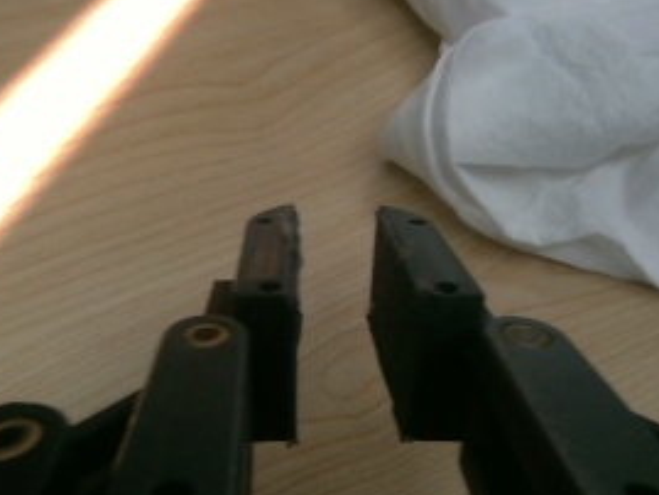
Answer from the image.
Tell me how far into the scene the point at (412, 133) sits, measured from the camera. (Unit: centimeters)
16.9 centimeters
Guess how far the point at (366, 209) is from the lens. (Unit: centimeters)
17.7 centimeters
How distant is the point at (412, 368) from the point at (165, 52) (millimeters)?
184 millimeters
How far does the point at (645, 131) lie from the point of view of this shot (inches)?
6.9 inches
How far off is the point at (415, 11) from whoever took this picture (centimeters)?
22.4 centimeters
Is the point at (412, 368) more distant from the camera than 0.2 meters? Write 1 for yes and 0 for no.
0
